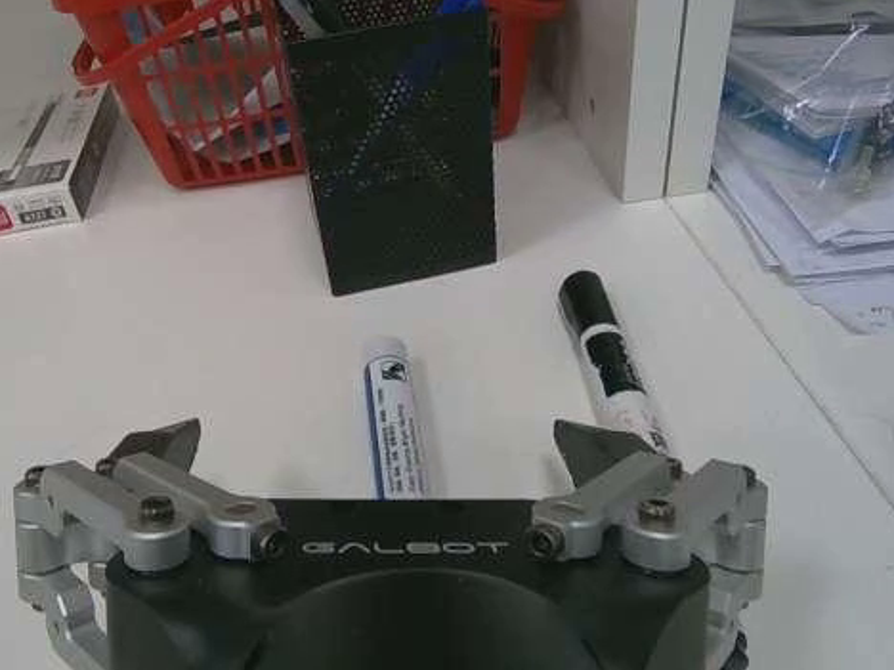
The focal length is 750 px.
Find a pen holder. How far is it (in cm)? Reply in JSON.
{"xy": [390, 144], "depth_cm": 27.8}
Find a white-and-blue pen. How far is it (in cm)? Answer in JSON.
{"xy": [390, 415], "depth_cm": 23.8}
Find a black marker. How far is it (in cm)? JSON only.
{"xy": [610, 359], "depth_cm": 24.6}
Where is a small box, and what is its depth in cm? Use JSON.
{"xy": [46, 153], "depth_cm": 42.5}
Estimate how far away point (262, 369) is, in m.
0.286
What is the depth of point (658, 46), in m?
0.296
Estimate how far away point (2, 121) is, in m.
0.534
